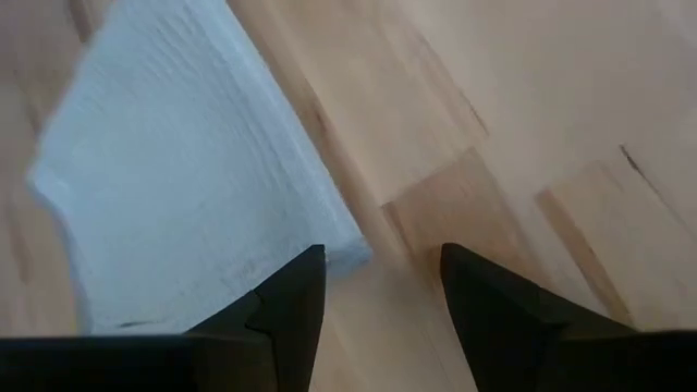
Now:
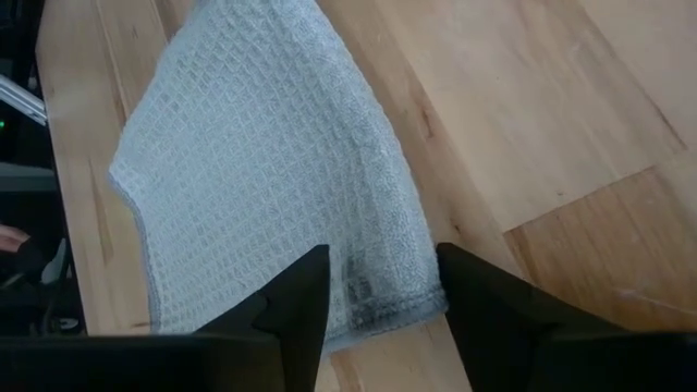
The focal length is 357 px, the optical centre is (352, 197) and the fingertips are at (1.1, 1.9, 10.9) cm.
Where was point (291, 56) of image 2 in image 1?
[211, 57]
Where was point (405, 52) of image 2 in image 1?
[300, 65]
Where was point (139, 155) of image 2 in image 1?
[62, 159]
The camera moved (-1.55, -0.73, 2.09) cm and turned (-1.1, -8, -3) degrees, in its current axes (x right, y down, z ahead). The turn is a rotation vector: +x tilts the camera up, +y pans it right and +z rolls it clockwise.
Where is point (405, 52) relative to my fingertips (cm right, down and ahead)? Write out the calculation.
In image 1: (300, 65)
Lens distortion: small
Without the rotation = (300, 65) rotated by (1.1, 8, 3) degrees = (357, 57)
Parallax in x = 357 - 405 = -48 px
Pixels from centre = 357 - 352 = 5 px
Depth = (focal length · move right - pixels from centre · move ahead) / parallax = (357 · (-1.55) - 5 · 2.09) / (-48) = (-553.35 - 10.45) / (-48) = -563.8 / (-48) = 11.7 cm
Right of the camera = (x - centre x) · depth / focal length = (405 - 352) · 11.7 / 357 = 1.7 cm
Down from the camera = (y - centre y) · depth / focal length = (52 - 197) · 11.7 / 357 = -4.8 cm
From the fingertips = (right, down, depth) - fingertips = (1.7, -4.8, 11.7) - (1.1, 1.9, 10.9) = (0.6, -6.7, 0.8) cm
Between the fingers? no
